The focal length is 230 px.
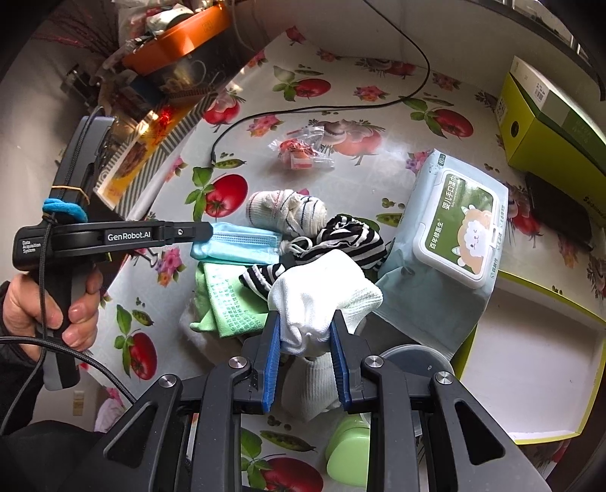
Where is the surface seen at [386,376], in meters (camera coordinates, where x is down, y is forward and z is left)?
(0.041, 0.070, -0.029)

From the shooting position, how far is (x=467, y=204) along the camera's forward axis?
148mm

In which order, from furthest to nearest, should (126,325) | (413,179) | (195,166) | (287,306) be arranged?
1. (195,166)
2. (126,325)
3. (413,179)
4. (287,306)

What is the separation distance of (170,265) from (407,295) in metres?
0.28

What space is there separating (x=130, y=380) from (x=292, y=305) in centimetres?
31.8

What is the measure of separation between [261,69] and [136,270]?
1.361ft

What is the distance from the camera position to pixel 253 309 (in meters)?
0.18

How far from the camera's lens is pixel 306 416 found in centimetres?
15.8

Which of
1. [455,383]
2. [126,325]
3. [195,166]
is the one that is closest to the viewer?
[455,383]

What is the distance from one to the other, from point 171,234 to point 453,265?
0.21m

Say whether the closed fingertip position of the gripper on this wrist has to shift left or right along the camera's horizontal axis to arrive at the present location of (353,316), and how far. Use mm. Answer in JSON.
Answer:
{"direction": "right", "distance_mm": 28}

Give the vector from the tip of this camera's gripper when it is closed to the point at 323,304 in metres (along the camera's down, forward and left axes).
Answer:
(-0.013, -0.016, -0.009)

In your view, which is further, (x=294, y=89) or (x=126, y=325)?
(x=294, y=89)

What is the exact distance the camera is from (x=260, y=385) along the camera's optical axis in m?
0.07

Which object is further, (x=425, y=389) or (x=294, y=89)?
(x=294, y=89)

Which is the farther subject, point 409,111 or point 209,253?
point 409,111

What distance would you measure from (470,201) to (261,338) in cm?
18.1

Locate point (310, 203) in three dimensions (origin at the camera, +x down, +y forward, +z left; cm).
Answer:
(-5.0, 21.3, -0.8)

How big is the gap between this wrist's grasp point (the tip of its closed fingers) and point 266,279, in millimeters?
67

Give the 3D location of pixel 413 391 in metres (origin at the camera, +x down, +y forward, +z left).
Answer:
(0.048, 0.066, -0.039)

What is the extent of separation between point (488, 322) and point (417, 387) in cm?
17.5

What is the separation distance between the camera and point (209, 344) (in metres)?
0.20

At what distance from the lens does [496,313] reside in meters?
0.17

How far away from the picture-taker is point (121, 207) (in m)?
0.33

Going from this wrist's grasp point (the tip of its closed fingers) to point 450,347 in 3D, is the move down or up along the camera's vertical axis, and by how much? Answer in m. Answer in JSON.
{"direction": "down", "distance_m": 0.037}

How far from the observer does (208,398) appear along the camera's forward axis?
0.194 ft

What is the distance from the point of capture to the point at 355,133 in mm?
277
